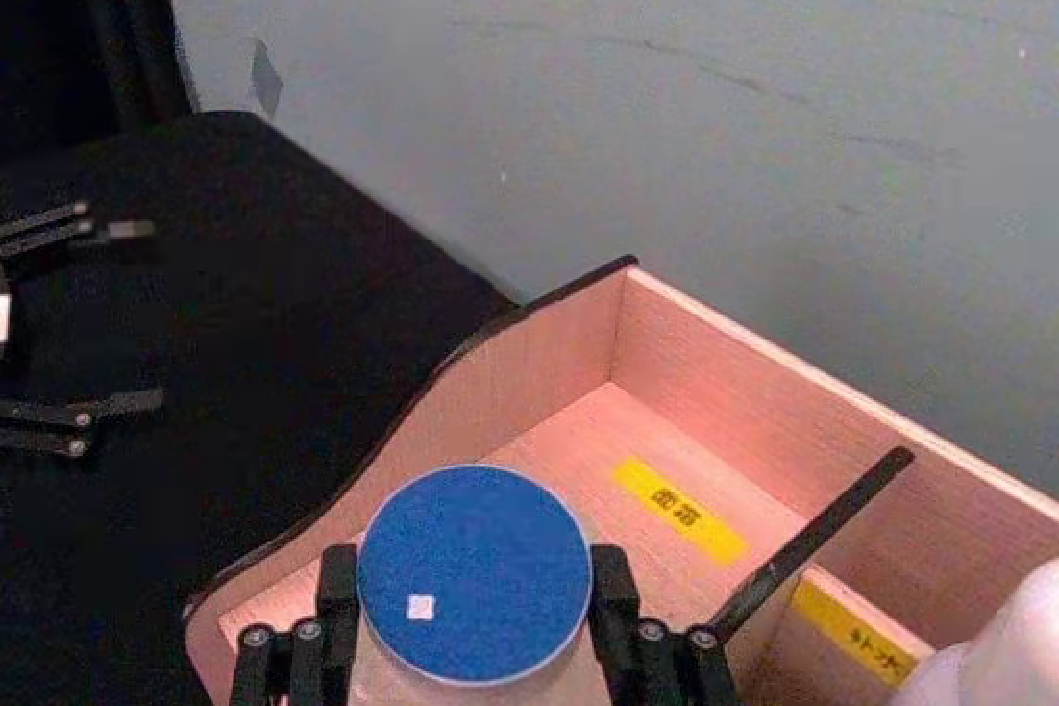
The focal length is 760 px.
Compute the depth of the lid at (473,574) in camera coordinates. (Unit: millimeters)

149

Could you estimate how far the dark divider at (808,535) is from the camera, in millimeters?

188

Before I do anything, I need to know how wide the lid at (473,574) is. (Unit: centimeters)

4.5

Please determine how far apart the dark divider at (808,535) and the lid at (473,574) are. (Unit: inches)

3.7

